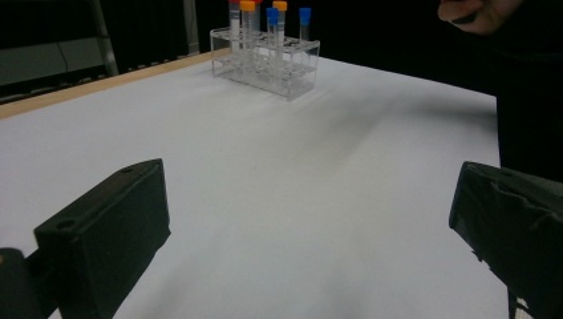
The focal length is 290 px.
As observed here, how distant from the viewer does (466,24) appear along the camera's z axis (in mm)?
344

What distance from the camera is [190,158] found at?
0.290 metres

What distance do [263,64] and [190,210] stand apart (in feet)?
0.936

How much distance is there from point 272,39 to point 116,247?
0.427 meters

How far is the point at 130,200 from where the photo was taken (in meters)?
0.070

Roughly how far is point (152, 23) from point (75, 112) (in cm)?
225.3

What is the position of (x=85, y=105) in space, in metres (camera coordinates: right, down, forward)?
(-0.255, -0.071, 0.372)

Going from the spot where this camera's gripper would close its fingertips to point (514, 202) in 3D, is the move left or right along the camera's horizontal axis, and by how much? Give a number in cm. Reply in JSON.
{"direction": "right", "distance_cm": 4.5}

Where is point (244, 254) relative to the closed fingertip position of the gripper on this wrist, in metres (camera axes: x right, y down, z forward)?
(-0.035, 0.058, 0.086)

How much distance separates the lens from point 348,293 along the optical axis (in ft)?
0.592

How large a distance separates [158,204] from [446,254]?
0.690ft

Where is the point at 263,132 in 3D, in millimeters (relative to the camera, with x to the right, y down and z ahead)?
(-21, -33, 344)

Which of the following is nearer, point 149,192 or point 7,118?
point 149,192

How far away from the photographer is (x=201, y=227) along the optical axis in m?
0.216

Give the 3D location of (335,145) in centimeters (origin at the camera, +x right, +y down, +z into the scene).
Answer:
(6.1, -1.7, 32.9)

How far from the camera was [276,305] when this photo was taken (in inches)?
6.76

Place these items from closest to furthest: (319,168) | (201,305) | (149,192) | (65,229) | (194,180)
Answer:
(65,229) < (149,192) < (201,305) < (194,180) < (319,168)

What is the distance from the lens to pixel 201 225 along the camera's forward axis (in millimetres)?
219

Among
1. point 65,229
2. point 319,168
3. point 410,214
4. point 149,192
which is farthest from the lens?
point 319,168

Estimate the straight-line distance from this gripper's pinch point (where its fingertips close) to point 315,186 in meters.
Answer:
0.154

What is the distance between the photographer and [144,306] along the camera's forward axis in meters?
0.165

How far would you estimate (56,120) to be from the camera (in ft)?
1.099

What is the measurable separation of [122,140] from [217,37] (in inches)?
9.58

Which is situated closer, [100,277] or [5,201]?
[100,277]

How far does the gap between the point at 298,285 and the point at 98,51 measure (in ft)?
6.132

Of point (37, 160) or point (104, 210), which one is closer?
point (104, 210)

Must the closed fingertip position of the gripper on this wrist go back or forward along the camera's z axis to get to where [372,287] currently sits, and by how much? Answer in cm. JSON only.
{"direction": "forward", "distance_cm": 7.2}
